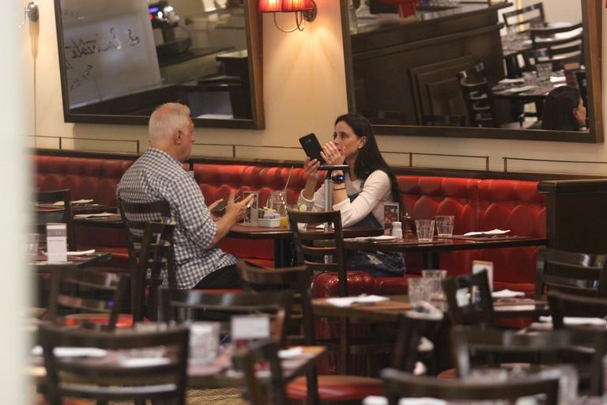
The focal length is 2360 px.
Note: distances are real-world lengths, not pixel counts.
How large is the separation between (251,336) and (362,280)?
593cm

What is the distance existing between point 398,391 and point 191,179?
6.82 meters

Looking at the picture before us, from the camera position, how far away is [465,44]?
49.8 ft

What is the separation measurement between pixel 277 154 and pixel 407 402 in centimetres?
1161

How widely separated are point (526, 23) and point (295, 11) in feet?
10.4

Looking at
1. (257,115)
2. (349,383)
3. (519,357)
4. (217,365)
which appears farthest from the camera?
(257,115)

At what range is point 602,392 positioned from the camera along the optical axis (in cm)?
696

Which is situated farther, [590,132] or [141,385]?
[590,132]

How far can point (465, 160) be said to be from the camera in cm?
1548

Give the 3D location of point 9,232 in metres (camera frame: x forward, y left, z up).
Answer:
(4.27, 0.53, -0.06)

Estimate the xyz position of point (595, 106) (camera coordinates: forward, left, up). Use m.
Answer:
(13.78, -1.71, 0.56)

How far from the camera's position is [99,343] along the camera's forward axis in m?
6.60

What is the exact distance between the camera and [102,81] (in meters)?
20.2

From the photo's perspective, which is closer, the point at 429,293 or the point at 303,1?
the point at 429,293

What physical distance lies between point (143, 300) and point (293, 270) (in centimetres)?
300

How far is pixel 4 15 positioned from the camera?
14.1ft

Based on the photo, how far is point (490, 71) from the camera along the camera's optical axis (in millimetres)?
14852

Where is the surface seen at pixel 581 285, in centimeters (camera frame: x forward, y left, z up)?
(1087, -128, -38)

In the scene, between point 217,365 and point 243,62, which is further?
point 243,62

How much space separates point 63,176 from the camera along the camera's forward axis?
19828 millimetres

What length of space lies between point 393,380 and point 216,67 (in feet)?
41.8

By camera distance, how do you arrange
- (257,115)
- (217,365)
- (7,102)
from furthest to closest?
(257,115) → (217,365) → (7,102)

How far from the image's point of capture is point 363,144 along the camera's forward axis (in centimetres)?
1416
